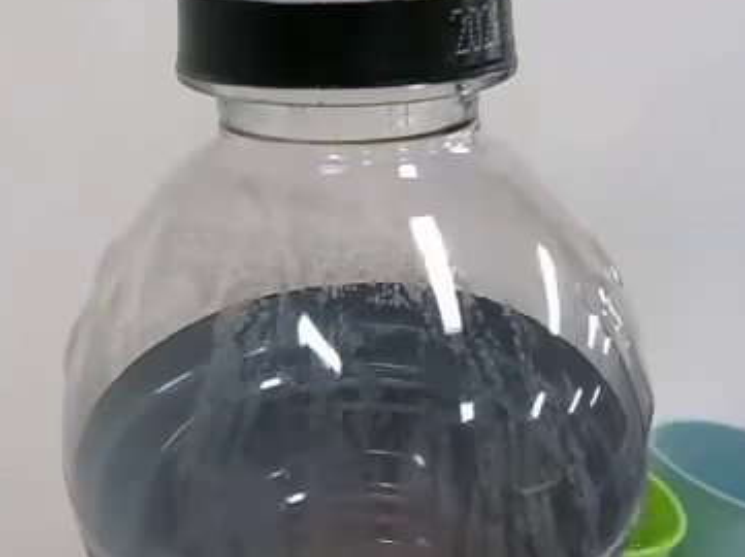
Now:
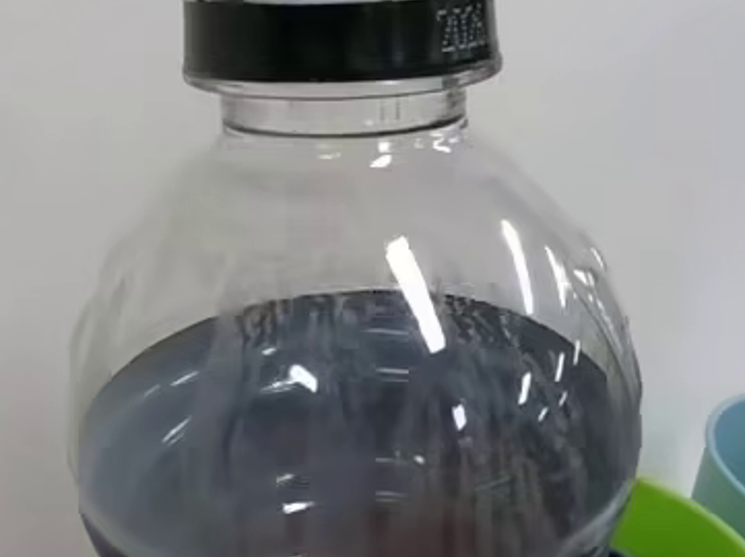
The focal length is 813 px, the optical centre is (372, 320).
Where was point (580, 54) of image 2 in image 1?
[582, 154]
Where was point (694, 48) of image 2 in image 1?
[658, 163]
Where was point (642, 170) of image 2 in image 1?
[619, 238]
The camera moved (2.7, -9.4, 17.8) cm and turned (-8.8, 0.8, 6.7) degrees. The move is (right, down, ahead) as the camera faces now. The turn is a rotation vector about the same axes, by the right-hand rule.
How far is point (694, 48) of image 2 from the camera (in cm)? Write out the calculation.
Match in image 1: (658, 163)
Lens distortion: small
With the camera's turn undone = (658, 163) rotated by (8.8, -0.8, -6.7) degrees = (630, -4)
Parallax in x = 630 - 694 = -64 px
Pixels from centre = 630 - 372 = 258 px
Depth = (focal length * move right - pixels from centre * move ahead) / parallax = (813 * 2.7 - 258 * 17.8) / (-64) = (2195.1 - 4592.4) / (-64) = -2397.3 / (-64) = 37.5 cm
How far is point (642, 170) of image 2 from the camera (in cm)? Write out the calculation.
Match in image 1: (619, 238)
Lens distortion: small
With the camera's turn undone = (619, 238) rotated by (8.8, -0.8, -6.7) degrees = (595, 81)
Parallax in y = 81 - 170 = -89 px
Pixels from centre = 81 - 320 = -239 px
Depth = (focal length * move down - pixels from centre * move ahead) / parallax = (813 * (-9.4) - (-239) * 17.8) / (-89) = (-7642.2 - (-4254.2)) / (-89) = -3388 / (-89) = 38.1 cm
